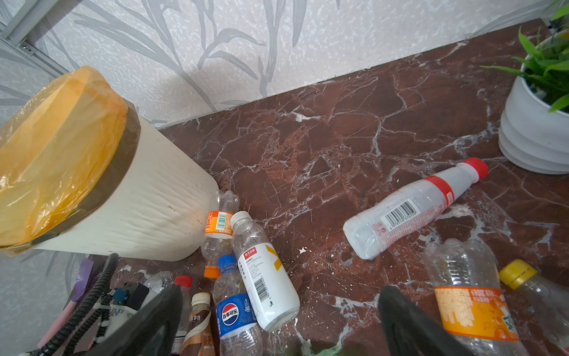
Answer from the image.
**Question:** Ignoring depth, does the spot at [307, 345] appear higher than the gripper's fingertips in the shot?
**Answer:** No.

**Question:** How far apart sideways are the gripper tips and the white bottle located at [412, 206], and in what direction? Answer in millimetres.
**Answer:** Right 174 mm.

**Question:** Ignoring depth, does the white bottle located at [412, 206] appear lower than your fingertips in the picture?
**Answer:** No.

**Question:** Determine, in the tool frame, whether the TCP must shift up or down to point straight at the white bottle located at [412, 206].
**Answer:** Down.

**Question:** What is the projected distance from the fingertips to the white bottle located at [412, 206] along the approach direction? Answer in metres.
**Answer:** Roughly 0.158 m.

